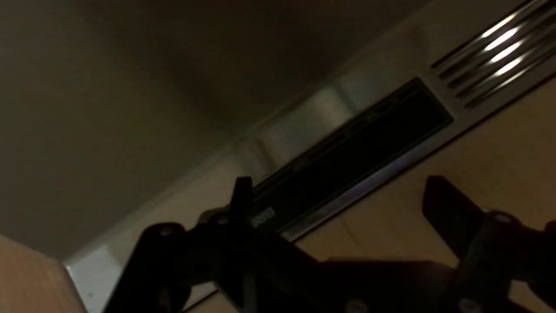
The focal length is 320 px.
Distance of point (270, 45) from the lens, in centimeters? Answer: 15.4
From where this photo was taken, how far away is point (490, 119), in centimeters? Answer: 16.3
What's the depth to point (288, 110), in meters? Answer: 0.185
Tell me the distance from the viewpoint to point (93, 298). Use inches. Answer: 8.3
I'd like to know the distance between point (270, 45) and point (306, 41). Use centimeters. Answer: 1.9
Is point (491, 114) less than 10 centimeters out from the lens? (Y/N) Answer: N
